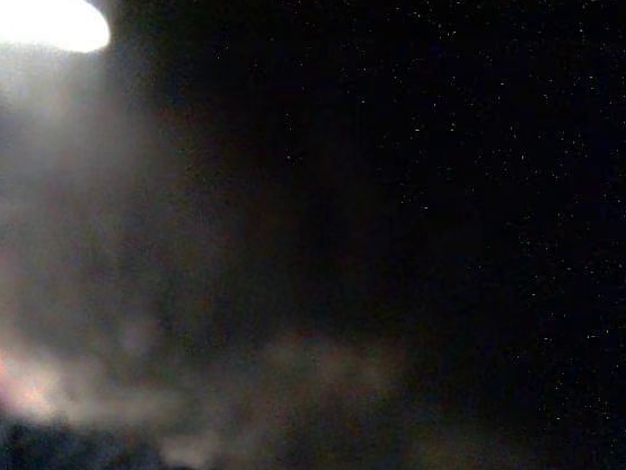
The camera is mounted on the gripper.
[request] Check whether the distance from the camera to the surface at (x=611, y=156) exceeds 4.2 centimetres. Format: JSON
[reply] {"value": true}
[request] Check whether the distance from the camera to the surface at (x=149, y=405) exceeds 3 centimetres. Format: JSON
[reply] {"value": true}
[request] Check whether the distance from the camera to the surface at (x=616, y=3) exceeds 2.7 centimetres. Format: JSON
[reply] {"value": true}
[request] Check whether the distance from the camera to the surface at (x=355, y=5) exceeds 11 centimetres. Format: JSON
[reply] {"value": false}
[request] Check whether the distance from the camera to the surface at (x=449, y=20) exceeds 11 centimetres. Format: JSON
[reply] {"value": false}
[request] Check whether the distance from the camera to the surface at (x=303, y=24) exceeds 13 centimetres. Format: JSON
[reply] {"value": false}
